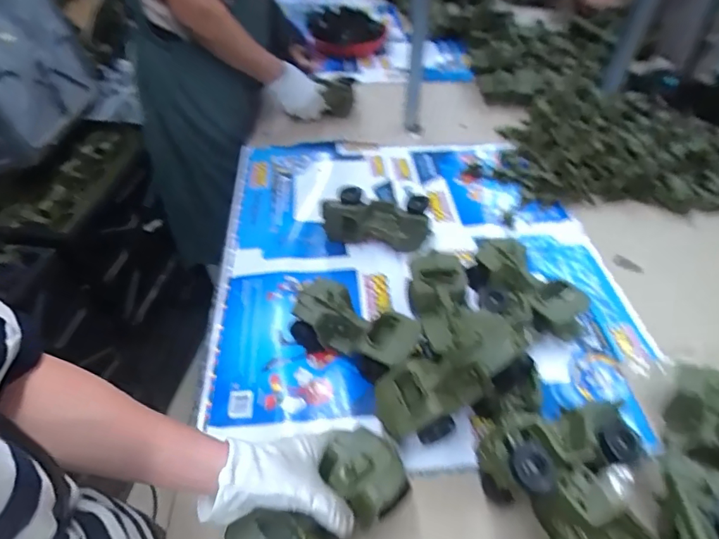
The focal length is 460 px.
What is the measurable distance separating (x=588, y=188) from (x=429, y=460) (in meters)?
0.627

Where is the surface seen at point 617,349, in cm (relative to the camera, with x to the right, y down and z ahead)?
(36.4, 11.3, 64.8)

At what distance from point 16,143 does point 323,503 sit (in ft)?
2.783

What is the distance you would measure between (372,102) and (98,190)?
0.681 m

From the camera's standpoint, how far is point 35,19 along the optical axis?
39.53 inches

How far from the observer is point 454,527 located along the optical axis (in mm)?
483

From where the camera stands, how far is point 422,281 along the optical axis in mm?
641

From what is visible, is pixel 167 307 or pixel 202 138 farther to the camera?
pixel 167 307

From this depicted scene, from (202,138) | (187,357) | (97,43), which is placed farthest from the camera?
(97,43)

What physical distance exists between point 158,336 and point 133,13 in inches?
28.11

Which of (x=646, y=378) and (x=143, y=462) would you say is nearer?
(x=143, y=462)

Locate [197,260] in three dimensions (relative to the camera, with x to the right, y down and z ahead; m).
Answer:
(-0.446, -0.025, 1.267)

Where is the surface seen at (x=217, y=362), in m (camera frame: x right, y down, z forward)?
(-0.195, 0.128, 0.629)

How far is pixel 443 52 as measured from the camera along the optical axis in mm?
1435

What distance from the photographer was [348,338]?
619 millimetres

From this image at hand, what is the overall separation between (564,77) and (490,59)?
207mm

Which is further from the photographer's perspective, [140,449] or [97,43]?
[97,43]

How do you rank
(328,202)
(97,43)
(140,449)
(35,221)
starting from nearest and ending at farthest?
1. (140,449)
2. (328,202)
3. (35,221)
4. (97,43)

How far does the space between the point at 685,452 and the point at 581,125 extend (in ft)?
2.249

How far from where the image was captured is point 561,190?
856 mm

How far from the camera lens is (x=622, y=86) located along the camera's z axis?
3.546 ft

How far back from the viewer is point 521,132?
3.329 feet

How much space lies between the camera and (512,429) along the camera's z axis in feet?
1.525
